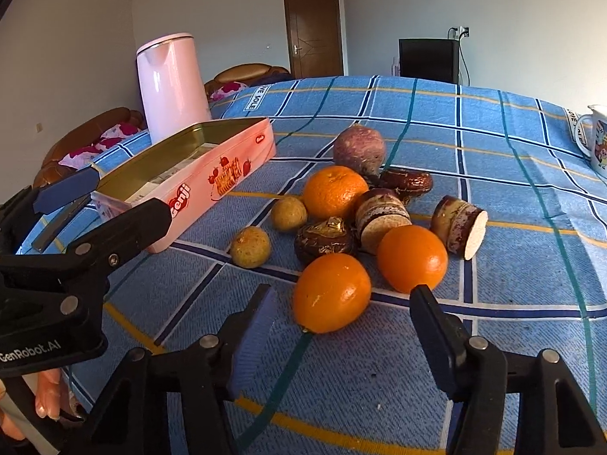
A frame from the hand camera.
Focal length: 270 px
The TV has a depth from the camera of 146.2 cm.
The real width of the orange at <332, 292> is roughly 3.9 cm.
The orange at <332, 292> and the tall pink kettle at <171, 83> are 46.7 cm apart.
